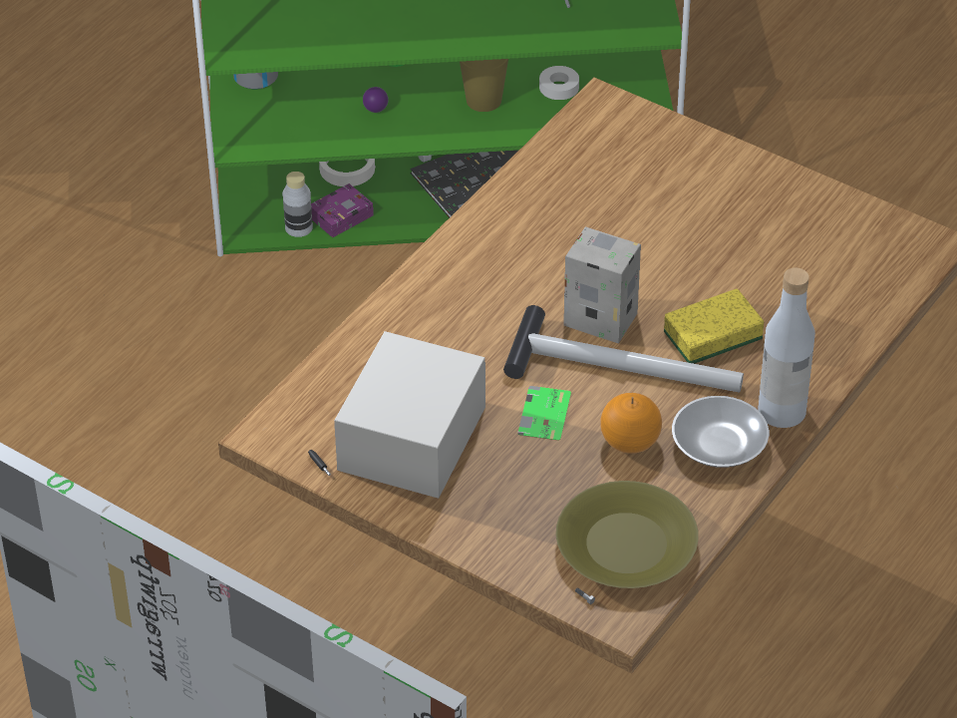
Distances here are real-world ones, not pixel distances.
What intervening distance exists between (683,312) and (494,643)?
0.75 metres

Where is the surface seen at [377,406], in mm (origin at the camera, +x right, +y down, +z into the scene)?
(-122, 57, 3316)

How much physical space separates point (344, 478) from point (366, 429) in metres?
0.09

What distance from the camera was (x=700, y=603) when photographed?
4093 mm

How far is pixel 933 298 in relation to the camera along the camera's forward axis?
3595 mm

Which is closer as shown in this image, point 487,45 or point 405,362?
point 405,362

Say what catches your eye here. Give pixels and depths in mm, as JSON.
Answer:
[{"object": "hammer", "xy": [607, 357], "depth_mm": 3470}, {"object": "box", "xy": [601, 284], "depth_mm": 3459}]

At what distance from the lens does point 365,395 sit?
3.33 meters

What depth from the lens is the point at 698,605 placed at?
4.09 meters

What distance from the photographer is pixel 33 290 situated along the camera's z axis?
4577mm

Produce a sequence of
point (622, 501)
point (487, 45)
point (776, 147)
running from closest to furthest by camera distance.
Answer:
point (622, 501)
point (487, 45)
point (776, 147)

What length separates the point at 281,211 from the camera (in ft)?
15.42

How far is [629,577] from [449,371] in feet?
1.14

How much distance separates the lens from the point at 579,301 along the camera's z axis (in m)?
3.50

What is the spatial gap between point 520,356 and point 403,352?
17.0 cm

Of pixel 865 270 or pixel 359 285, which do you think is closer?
pixel 865 270

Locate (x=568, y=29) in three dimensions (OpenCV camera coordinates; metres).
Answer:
(0.146, -0.532, 4.427)

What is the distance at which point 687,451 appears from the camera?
3.37 metres
